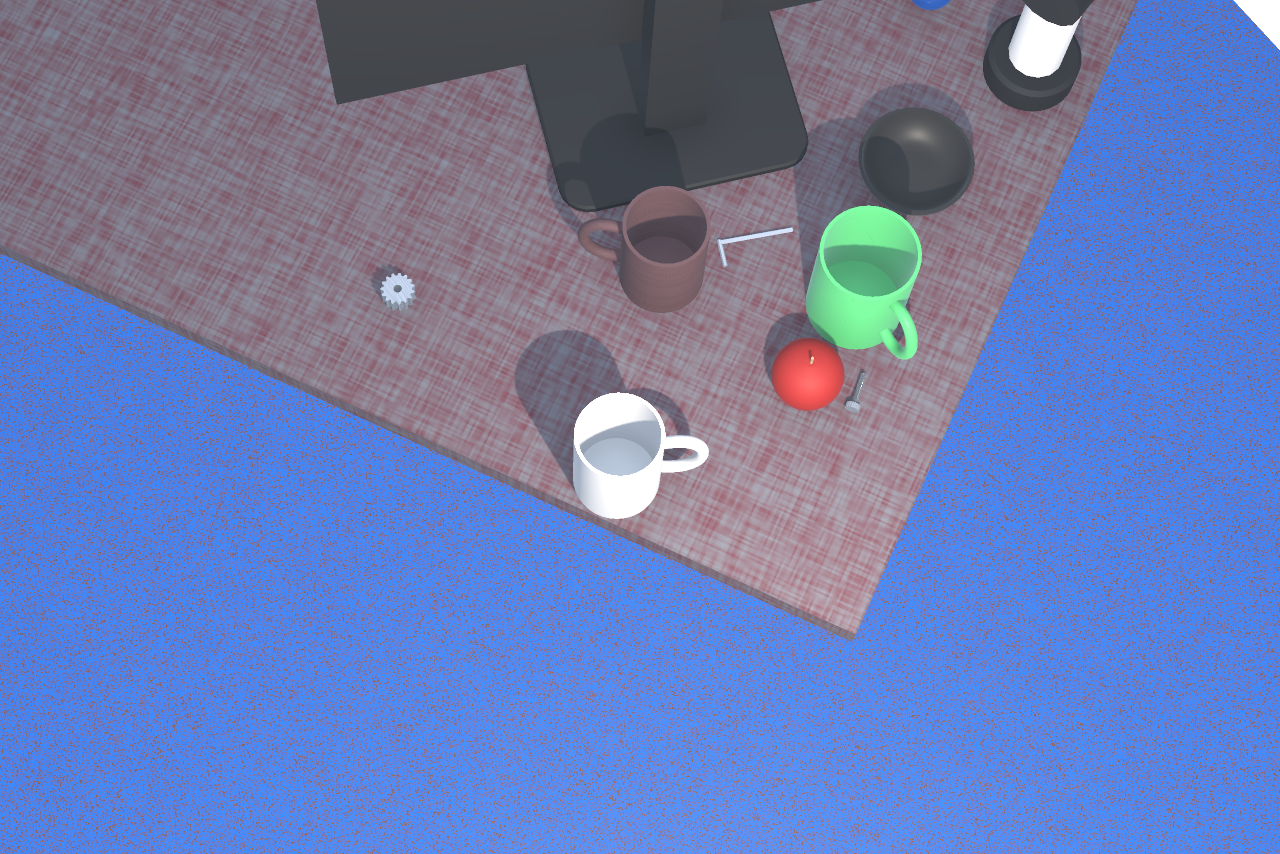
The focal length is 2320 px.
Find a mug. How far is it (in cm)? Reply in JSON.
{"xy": [622, 450], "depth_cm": 190.4}
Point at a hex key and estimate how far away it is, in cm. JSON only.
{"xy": [747, 237], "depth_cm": 196.9}
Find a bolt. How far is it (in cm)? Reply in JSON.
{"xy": [853, 403], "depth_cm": 191.6}
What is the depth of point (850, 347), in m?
1.94
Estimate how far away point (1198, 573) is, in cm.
268.3
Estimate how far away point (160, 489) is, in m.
2.67
